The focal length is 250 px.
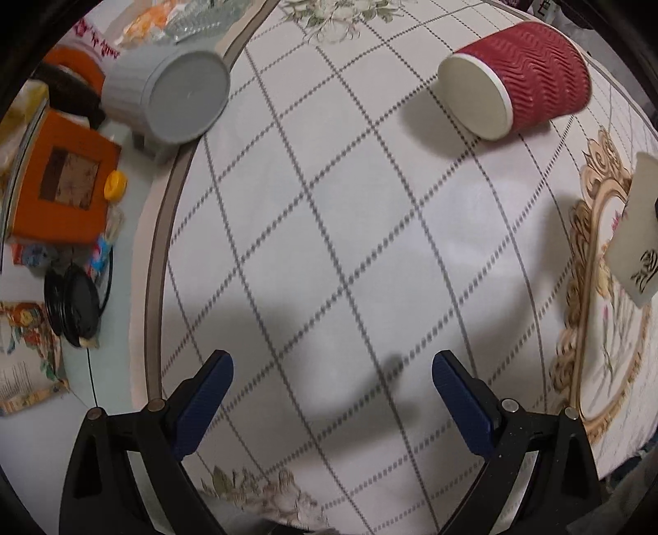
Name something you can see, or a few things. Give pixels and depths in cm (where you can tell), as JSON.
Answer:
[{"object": "grey cup", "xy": [165, 99], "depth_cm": 10.4}, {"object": "patterned tablecloth", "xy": [329, 247], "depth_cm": 14.7}, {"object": "red ribbed cup", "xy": [522, 91]}, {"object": "orange box", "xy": [62, 194]}]

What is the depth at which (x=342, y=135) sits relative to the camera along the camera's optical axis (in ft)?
0.482

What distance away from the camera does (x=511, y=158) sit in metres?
0.132

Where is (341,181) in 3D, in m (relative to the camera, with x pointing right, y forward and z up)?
(0.007, 0.147, 0.060)

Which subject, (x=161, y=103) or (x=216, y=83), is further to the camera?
(x=216, y=83)

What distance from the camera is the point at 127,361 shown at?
0.174 meters

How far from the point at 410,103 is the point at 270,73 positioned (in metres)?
0.118

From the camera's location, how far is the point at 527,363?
12.9 centimetres

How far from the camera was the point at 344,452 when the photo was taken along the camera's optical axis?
0.143m

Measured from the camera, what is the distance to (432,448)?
13.6 cm

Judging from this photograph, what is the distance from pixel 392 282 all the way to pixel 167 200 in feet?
0.583

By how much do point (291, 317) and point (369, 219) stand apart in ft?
0.244

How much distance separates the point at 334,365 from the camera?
145 mm

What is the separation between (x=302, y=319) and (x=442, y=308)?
0.083 meters

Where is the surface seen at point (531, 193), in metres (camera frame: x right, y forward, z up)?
(0.143, 0.130, 0.061)

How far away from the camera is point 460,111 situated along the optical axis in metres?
0.124
